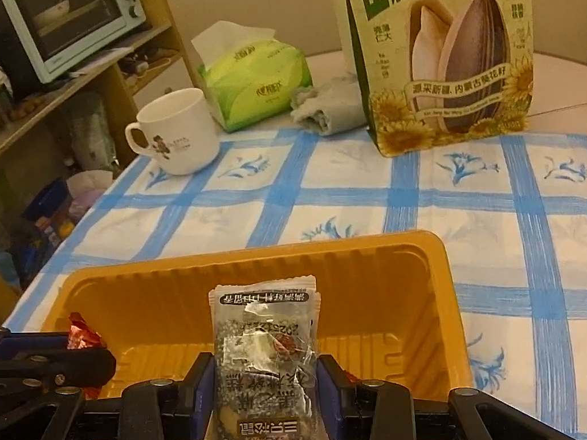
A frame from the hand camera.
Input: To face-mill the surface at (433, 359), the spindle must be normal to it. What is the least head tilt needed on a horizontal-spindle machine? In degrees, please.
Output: 13
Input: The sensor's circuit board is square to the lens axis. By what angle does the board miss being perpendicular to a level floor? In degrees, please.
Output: 39
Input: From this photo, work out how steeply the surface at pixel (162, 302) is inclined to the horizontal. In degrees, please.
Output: 74
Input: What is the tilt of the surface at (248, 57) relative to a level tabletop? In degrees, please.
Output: 34
